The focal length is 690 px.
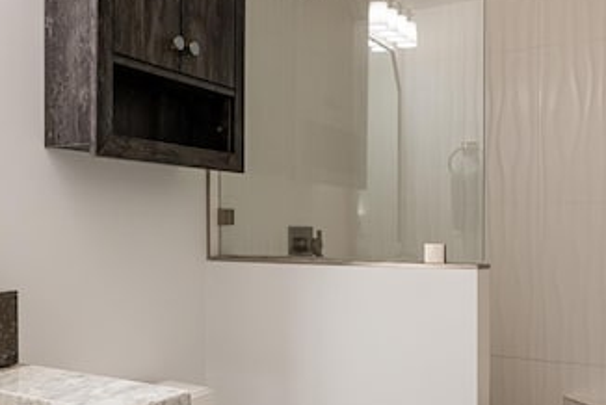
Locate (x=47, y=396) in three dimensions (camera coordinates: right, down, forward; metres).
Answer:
(-0.41, 0.31, 1.05)

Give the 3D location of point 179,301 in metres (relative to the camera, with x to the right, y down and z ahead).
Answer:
(-0.39, 0.31, 2.10)

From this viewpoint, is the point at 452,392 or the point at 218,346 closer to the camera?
the point at 452,392

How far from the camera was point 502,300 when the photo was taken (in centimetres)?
311

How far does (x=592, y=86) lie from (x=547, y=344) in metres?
1.08

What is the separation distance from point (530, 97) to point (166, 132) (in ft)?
5.96

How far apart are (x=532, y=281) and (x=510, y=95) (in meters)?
0.80

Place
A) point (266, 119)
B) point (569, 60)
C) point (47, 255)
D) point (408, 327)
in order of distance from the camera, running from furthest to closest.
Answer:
point (569, 60)
point (266, 119)
point (408, 327)
point (47, 255)

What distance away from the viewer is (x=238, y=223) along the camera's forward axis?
7.48 feet

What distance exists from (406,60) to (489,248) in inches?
53.3

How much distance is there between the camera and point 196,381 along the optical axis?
220cm

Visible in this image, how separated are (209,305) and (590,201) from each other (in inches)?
66.3

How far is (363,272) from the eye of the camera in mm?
1980

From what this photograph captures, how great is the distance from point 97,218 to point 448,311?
95cm

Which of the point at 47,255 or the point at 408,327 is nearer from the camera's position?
the point at 47,255

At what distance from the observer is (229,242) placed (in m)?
2.27

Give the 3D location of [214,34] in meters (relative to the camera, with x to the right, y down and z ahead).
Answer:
(-0.24, -0.46, 1.88)

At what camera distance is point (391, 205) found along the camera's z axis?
6.67ft

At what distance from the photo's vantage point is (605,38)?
2998 millimetres

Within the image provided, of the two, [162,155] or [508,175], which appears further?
[508,175]

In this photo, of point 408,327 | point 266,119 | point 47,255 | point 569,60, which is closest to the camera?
point 47,255

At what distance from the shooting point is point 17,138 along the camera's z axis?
4.96ft

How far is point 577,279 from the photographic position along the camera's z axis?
2994 millimetres
